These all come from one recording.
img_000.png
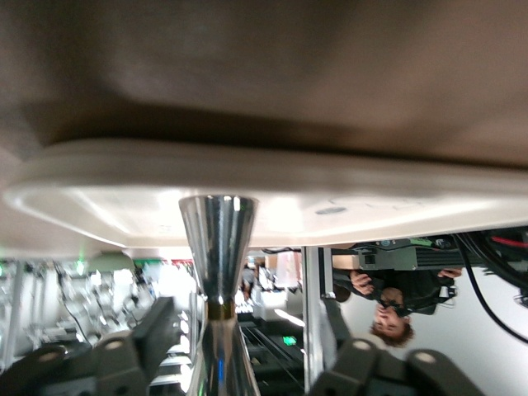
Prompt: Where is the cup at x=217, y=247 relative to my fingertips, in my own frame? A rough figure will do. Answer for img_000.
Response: Left 10mm, up 45mm and back 27mm.

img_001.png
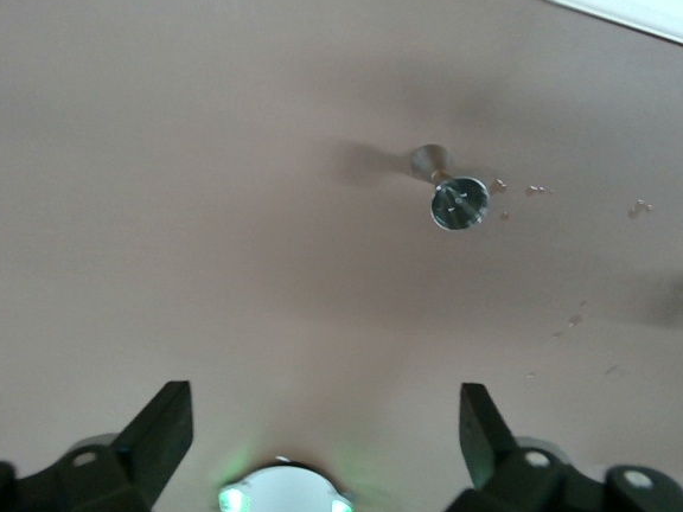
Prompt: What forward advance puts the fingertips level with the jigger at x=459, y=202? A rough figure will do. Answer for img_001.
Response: 212mm.

